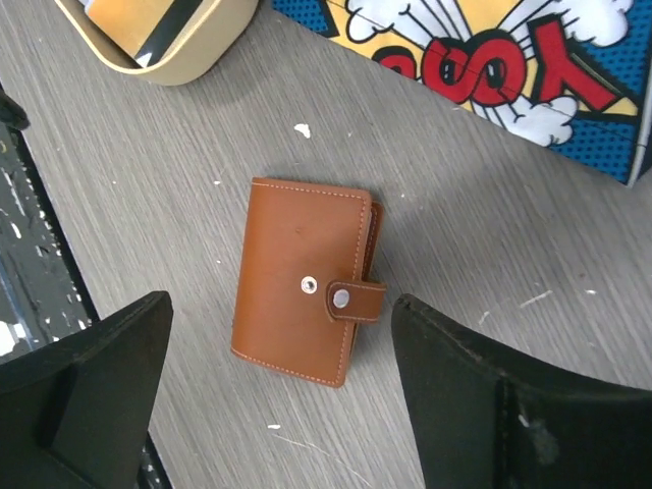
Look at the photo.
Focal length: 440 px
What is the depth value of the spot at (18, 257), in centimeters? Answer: 31.4 cm
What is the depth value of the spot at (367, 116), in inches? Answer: 9.6 in
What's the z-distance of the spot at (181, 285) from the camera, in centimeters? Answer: 28.3 cm
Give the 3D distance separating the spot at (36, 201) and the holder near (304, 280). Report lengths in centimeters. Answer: 22.0 cm
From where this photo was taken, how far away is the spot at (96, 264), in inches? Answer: 11.7 in
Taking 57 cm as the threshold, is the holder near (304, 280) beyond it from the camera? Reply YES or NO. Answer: NO
